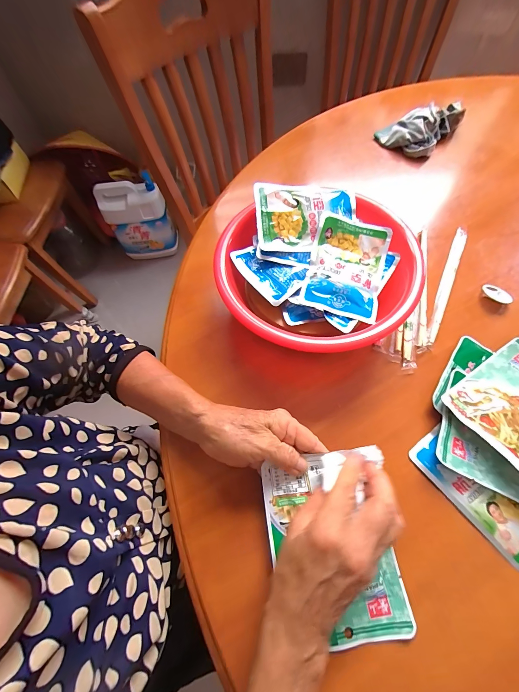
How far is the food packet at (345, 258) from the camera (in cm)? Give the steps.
Edge pixels: (313, 245), (384, 264)
Actual size ≈ 8.9 cm
Size in pixels = √((384 - 313)² + (264 - 245)²) = 73 px
Focal length ≈ 270 px
Depth = focal length × actual size / size in pixels = 270 × 8.9 / 73 = 32.9 cm
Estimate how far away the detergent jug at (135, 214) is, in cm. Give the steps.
Edge pixels: (122, 180), (153, 258)
Actual size ≈ 38.8 cm
Size in pixels = √((153 - 122)² + (258 - 180)²) = 84 px
Depth = focal length × actual size / size in pixels = 270 × 38.8 / 84 = 124.7 cm
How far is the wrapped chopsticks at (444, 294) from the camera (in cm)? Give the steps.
Edge pixels: (462, 229), (426, 346)
Actual size ≈ 16.3 cm
Size in pixels = √((462 - 426)² + (346 - 229)²) = 122 px
Depth = focal length × actual size / size in pixels = 270 × 16.3 / 122 = 36.1 cm
